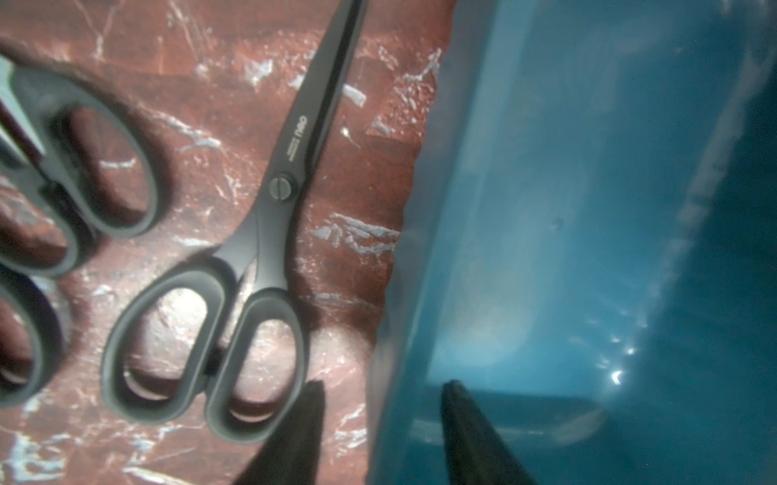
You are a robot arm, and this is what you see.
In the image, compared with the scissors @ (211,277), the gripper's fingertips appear lower.
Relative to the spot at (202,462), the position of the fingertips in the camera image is higher.
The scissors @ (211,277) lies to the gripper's left.
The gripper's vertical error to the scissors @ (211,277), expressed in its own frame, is 3 cm up.
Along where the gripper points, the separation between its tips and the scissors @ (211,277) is 2 cm.
